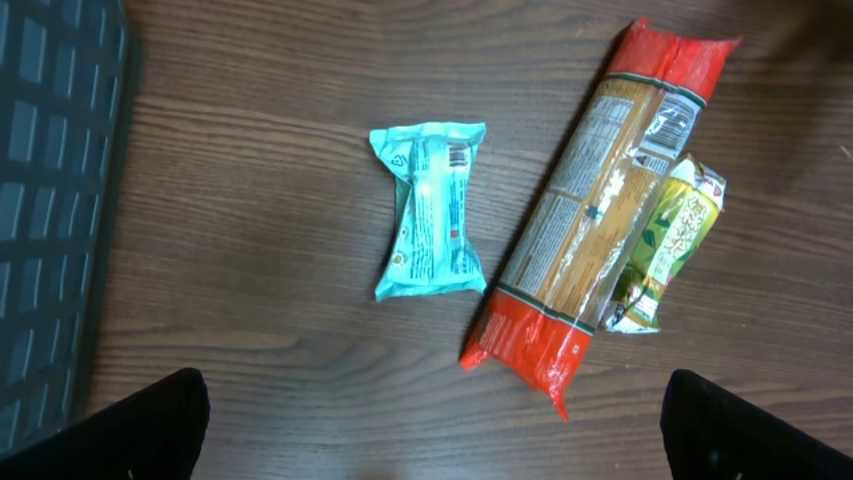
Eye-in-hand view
<question>At what distance from the camera does the teal packet at (428, 151) appear, in cm? Roughly is fine. Digits only.</question>
<answer>30</answer>
